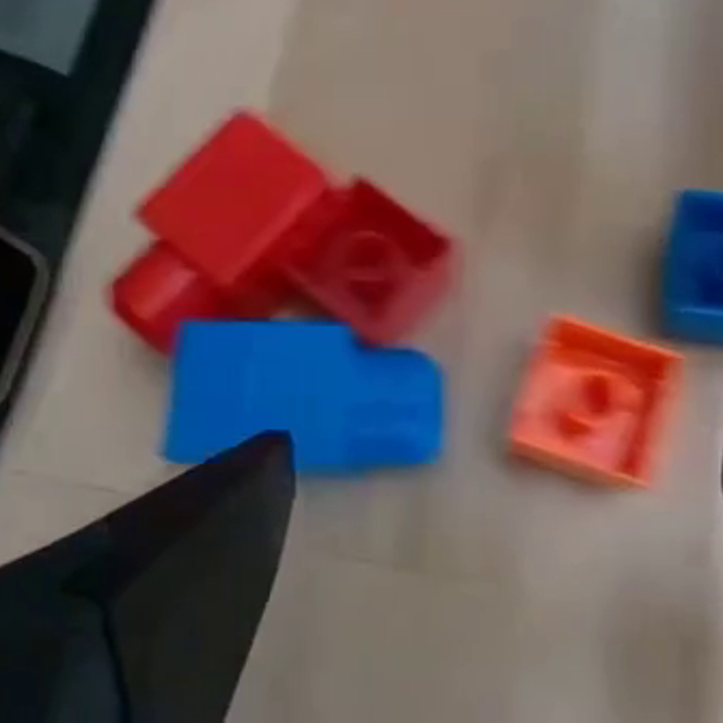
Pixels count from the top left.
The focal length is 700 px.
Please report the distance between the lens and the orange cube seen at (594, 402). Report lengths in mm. 160 millimeters
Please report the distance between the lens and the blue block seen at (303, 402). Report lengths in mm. 149 millimeters
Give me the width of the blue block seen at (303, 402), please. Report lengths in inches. 1.3 inches
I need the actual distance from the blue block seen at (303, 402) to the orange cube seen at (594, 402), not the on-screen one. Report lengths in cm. 6.5 centimeters
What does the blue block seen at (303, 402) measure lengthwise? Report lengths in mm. 60 millimeters
